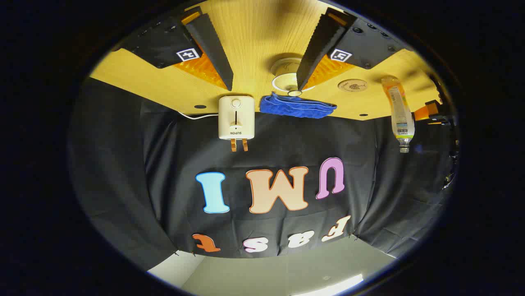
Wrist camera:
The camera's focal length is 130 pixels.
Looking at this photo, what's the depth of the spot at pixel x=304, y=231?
~832 millimetres
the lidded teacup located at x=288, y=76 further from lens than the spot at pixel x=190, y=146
no
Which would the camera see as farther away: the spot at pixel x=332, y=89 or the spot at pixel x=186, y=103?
the spot at pixel x=186, y=103
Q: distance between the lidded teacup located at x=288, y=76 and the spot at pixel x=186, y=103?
~478 millimetres
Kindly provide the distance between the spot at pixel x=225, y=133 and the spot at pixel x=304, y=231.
~1050 millimetres
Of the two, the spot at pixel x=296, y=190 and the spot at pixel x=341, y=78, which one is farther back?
the spot at pixel x=296, y=190
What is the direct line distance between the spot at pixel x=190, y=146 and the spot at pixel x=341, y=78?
~790 millimetres
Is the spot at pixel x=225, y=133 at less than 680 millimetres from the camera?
yes
